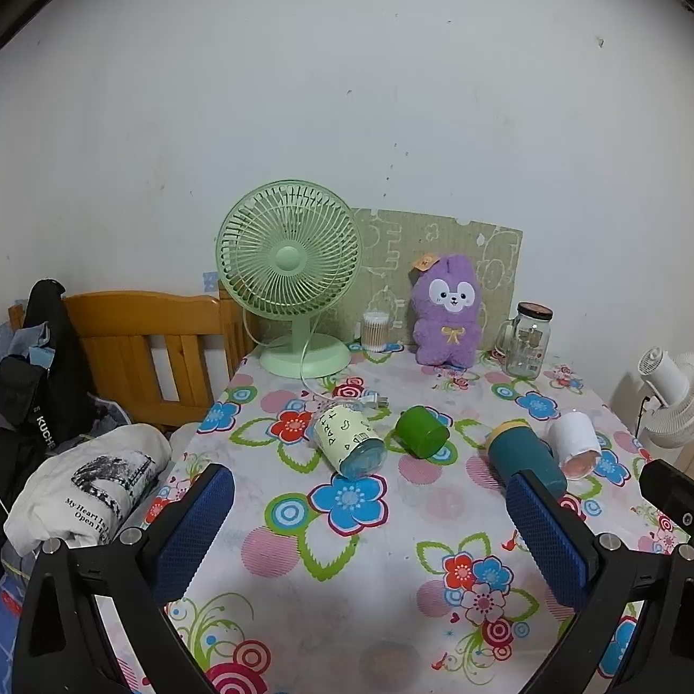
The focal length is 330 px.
[request] A gripper sweeps horizontally across the image from the left edge to the right edge. Which does it pass first, the teal cup @ column 524, row 453 or the green desk fan?
[reply] the green desk fan
[request] In a smallest-to-largest lineup, would putting the green cup @ column 419, row 431 after the purple plush toy be a mistake?
[reply] yes
[request] Someone behind the camera is looking at the teal cup @ column 524, row 453. Which way should they turn their head to see the green desk fan, left or right?
[reply] left
[request] Ranking the objects by how close they appear to the image's bottom edge, closest first, does the green cup @ column 419, row 431 rank above the purple plush toy?
[reply] yes
[request] Turn the image a quarter turn anticlockwise: which of the green cup @ column 419, row 431 or the purple plush toy is then nearer the right-hand edge?
[reply] the green cup
[request] Which has less clearance from the photo's top edge, the teal cup @ column 524, row 453 or the cotton-swab jar?
[reply] the cotton-swab jar
